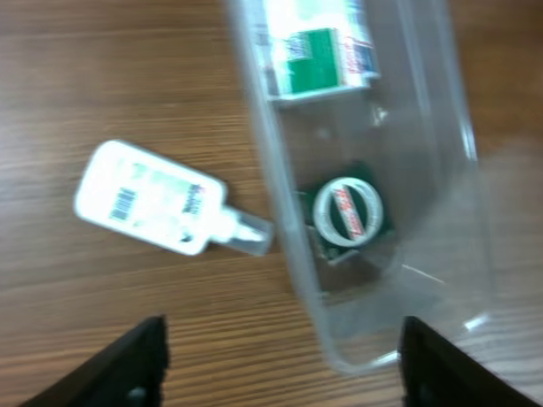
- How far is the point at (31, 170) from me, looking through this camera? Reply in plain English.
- From where the picture was taken, the point at (31, 170) is about 28.4 cm away.
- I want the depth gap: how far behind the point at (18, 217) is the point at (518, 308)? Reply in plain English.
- With the point at (18, 217) set to zero depth, the point at (518, 308) sits at 8.7 cm.
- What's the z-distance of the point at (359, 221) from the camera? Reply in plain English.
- The distance from the camera to the point at (359, 221) is 30.2 cm.
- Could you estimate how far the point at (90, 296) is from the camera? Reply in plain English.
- From where the picture was taken, the point at (90, 296) is about 29.6 cm away.
